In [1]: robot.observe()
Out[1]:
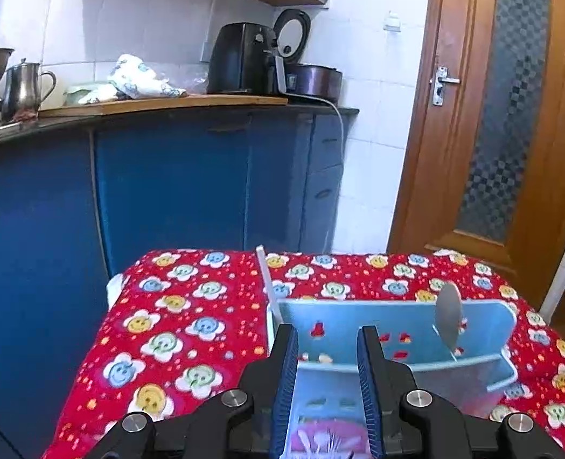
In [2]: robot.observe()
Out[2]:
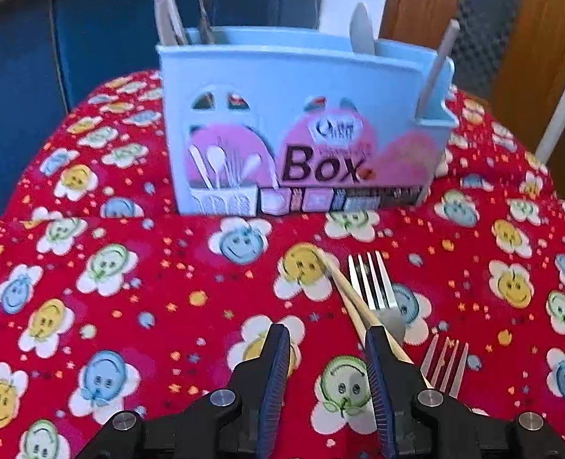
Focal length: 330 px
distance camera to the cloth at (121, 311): 16.4 cm
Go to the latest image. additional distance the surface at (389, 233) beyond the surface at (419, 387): 13.5 cm
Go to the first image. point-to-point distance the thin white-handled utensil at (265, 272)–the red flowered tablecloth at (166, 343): 17.6 cm
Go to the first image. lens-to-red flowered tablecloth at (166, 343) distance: 30.6 cm
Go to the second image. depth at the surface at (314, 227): 21.2 cm
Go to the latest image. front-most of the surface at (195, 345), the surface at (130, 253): the surface at (195, 345)
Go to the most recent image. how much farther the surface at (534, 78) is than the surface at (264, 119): 84.5 cm
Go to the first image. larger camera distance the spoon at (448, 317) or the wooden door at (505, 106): the wooden door
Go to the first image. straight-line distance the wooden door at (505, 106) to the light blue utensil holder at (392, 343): 137.5 cm
